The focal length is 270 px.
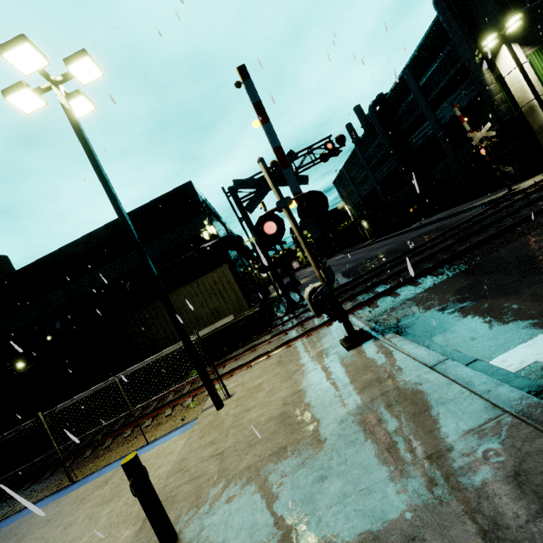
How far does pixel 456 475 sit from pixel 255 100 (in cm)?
794

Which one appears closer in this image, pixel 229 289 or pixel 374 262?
pixel 229 289

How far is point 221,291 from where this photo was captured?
13883 millimetres

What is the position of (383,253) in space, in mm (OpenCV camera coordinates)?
(10190, -1653, 24609)

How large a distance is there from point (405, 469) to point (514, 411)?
1.27m

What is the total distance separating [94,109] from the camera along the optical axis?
853 centimetres

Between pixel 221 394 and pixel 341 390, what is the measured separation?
14.7 feet

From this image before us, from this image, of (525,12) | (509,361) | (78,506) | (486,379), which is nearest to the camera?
(486,379)

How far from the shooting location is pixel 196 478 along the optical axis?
4551 millimetres

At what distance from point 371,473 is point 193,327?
473 inches

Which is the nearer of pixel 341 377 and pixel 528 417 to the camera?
pixel 528 417

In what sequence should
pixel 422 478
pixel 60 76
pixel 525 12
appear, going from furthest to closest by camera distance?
pixel 525 12, pixel 60 76, pixel 422 478

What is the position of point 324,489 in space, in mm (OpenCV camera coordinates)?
(594, 2449, 3043)

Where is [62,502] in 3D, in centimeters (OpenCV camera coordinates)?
(-512, 566, 664)

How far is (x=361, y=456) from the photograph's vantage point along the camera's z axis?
3238 mm

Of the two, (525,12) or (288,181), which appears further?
(525,12)

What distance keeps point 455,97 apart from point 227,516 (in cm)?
3224

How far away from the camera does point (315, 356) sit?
7234mm

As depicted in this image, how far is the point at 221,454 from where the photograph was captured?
192 inches

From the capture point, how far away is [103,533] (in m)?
4.56

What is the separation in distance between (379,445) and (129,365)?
13818mm

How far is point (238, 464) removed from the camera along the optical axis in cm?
432

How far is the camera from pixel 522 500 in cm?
206
